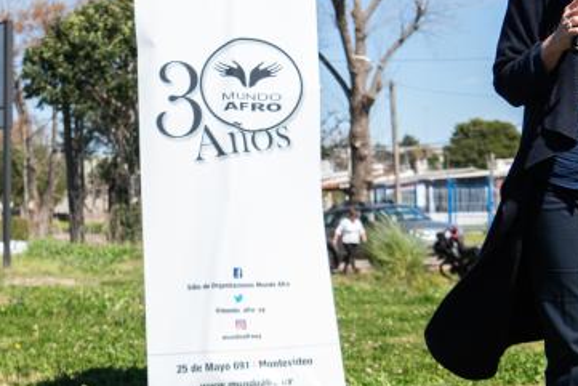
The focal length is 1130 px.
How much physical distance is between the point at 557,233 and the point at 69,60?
31180 millimetres

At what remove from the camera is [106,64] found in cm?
3303

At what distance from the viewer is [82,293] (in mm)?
12645

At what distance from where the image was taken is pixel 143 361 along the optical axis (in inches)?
301

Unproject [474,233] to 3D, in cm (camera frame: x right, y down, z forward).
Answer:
(633, 136, 3920)

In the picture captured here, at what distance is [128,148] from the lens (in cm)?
3365

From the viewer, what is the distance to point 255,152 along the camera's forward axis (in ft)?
19.4

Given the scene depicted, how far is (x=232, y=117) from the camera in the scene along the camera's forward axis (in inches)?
232

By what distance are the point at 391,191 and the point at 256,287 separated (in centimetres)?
7369

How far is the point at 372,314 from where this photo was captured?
10912mm

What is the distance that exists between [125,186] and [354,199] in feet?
21.9

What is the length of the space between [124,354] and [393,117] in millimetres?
45079

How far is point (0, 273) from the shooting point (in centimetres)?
1689

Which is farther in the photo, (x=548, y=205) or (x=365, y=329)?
(x=365, y=329)

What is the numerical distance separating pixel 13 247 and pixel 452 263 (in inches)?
468

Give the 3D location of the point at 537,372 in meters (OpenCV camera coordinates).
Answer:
(1.49, 1.08, 6.93)

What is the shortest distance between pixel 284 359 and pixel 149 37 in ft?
5.91

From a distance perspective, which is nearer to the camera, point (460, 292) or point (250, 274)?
point (460, 292)

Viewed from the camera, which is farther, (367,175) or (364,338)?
(367,175)

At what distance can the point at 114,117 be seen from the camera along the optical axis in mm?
33883

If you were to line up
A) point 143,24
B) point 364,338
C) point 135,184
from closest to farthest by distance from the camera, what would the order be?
1. point 143,24
2. point 364,338
3. point 135,184

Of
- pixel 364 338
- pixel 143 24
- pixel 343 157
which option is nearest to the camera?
pixel 143 24

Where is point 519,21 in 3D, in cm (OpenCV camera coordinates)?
(70, -52, 348)
